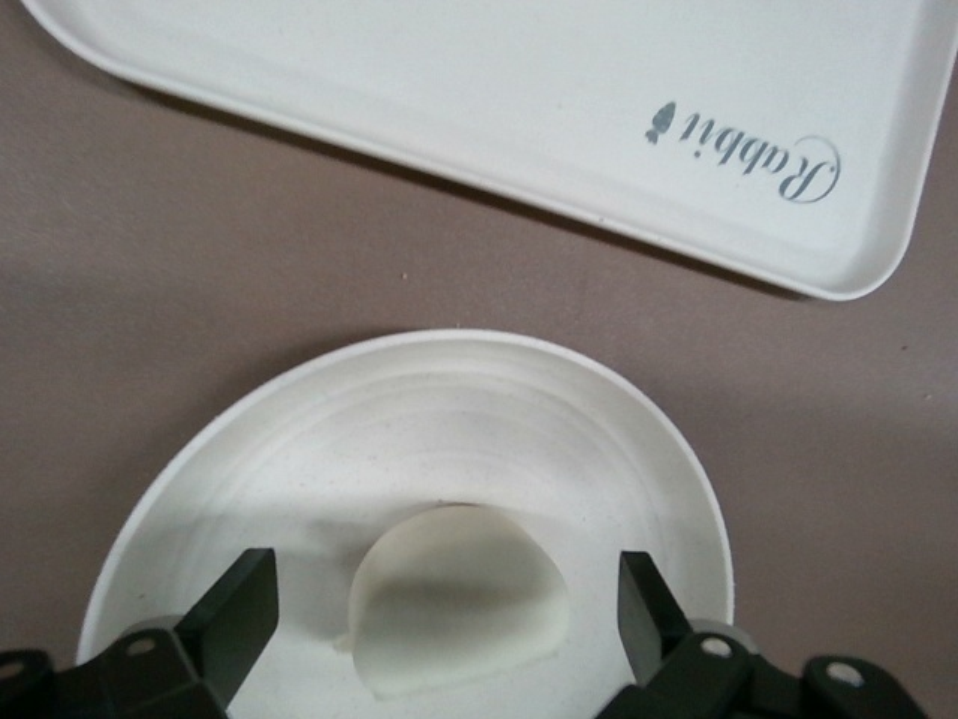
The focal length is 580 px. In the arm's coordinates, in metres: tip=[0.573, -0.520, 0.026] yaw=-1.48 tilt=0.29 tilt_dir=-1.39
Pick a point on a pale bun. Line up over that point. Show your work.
Pale bun: pixel (457, 601)
Going straight down, the gripper lands at: (444, 580)
Gap right in the picture ≈ 0.003 m
Gap up in the picture ≈ -0.005 m
Picture right, in the arm's axes = (cos(yaw), sin(yaw)) = (cos(-1.48), sin(-1.48)) = (0.091, -0.996)
Picture up, in the arm's axes = (-sin(yaw), cos(yaw)) = (0.996, 0.091)
Move = gap right * picture right + gap up * picture up = 0.003 * (0.091, -0.996) + (-0.005) * (0.996, 0.091) = (-0.005, -0.003) m
Goal = tip + move = (0.573, -0.520) + (-0.005, -0.003) = (0.568, -0.523) m
Length of the move = sqrt((-0.005)^2 + (-0.003)^2) = 0.006 m
Lined up before moving (within 0.02 m)? 0.006 < 0.02, so yes
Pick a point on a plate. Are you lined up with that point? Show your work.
Plate: pixel (451, 406)
Going straight down, the gripper lands at: (444, 580)
Gap right in the picture ≈ 0.006 m
Gap up in the picture ≈ 0.049 m
Picture right, in the arm's axes = (cos(yaw), sin(yaw)) = (cos(-1.48), sin(-1.48)) = (0.091, -0.996)
Picture up, in the arm's axes = (-sin(yaw), cos(yaw)) = (0.996, 0.091)
Move = gap right * picture right + gap up * picture up = 0.006 * (0.091, -0.996) + 0.049 * (0.996, 0.091) = (0.049, -0.002) m
Goal = tip + move = (0.573, -0.520) + (0.049, -0.002) = (0.622, -0.522) m
Length of the move = sqrt(0.049^2 + (-0.002)^2) = 0.049 m
Lined up (within 0.02 m)? 0.049 >= 0.02, so no
